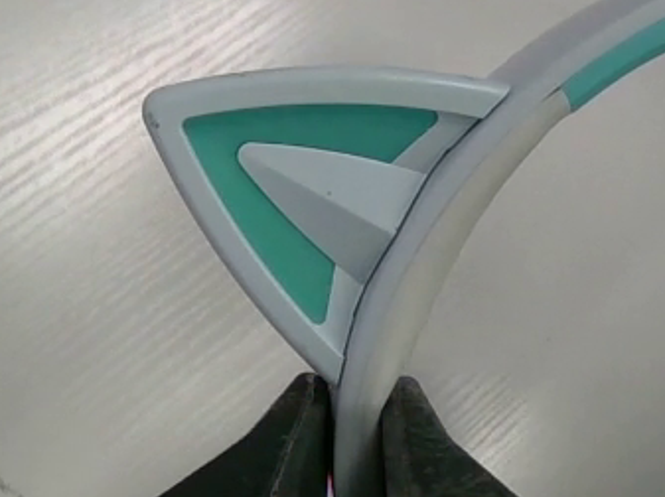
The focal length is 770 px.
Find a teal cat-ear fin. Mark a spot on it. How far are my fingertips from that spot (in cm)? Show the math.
Where the fingertips would meet: at (356, 389), depth ≈ 14.9 cm
Teal cat-ear fin: at (298, 166), depth ≈ 11.3 cm
Ahead = object depth - fingertip depth = 11.3 - 14.9 = -3.6 cm
Right of the fingertips ≈ -0.7 cm
Down from the fingertips ≈ -3.6 cm
Straight-line distance = √(ahead² + right² + down²) = √((-3.6)² + (-0.7)² + (-3.6)²) = 5.1 cm
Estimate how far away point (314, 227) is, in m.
0.116
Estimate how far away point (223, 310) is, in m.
0.280
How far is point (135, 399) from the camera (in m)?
0.265
